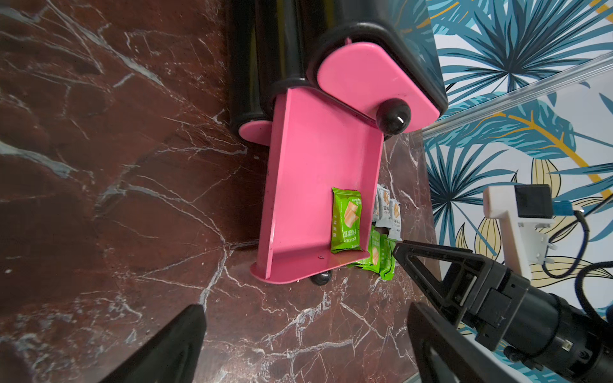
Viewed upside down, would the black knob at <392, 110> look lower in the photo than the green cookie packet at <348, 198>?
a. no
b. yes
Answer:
b. yes
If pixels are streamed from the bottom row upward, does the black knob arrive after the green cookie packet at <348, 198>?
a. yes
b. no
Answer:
a. yes
